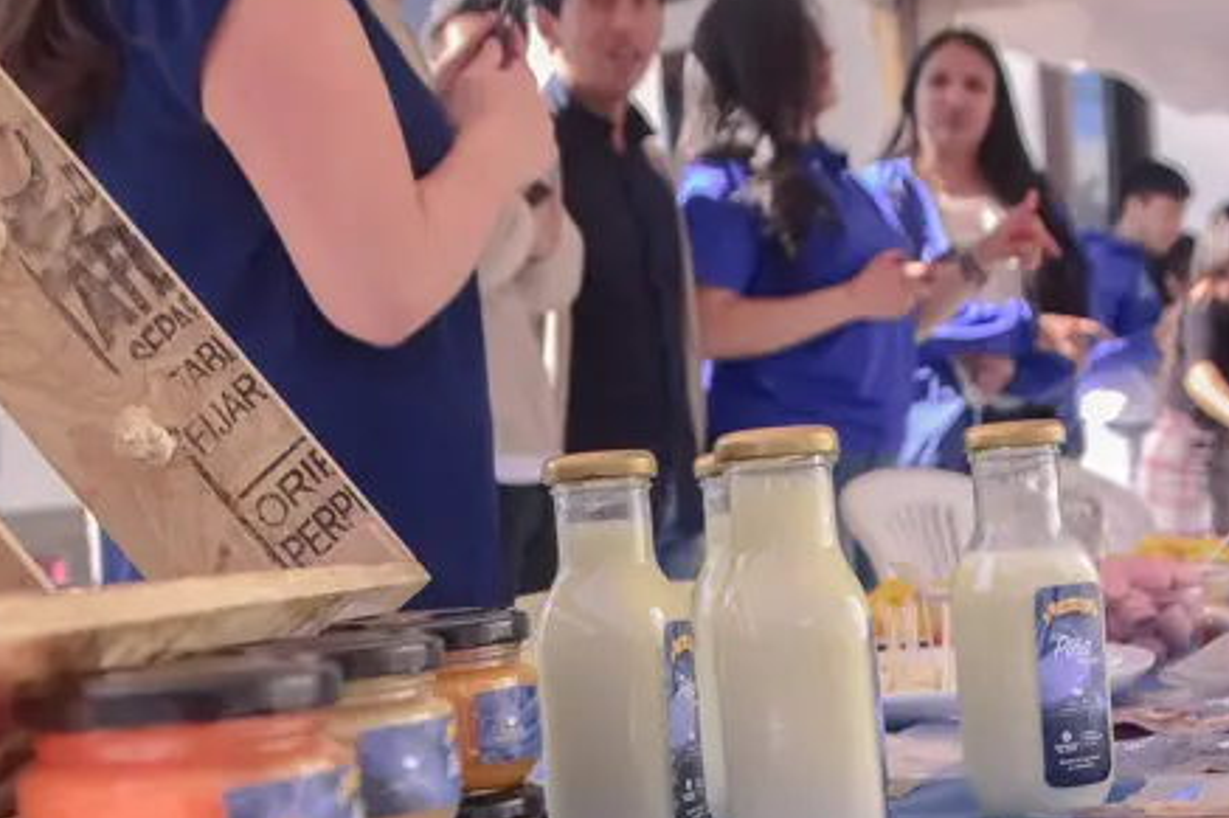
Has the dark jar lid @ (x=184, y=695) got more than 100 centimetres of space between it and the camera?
No
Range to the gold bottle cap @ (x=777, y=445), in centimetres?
89 centimetres
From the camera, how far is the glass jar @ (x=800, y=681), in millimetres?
886 millimetres
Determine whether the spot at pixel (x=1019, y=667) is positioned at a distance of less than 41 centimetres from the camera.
No
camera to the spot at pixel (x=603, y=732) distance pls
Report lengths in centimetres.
92 centimetres
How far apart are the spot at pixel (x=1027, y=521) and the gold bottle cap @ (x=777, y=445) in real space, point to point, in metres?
0.17 metres
